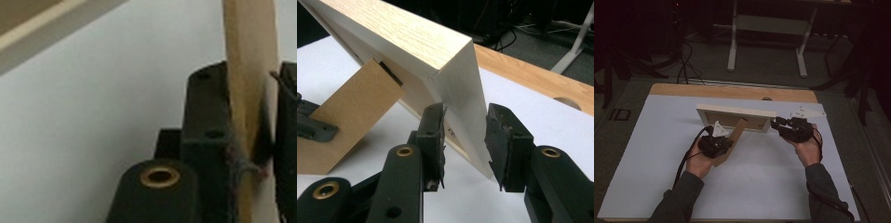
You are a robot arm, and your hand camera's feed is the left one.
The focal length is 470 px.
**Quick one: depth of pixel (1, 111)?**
19.3 cm

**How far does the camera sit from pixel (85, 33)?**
20.7 cm

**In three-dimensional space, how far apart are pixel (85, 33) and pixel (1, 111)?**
4.7 cm

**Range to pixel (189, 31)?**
20.2 cm

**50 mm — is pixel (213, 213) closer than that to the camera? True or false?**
false

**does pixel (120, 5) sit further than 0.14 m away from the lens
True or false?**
true

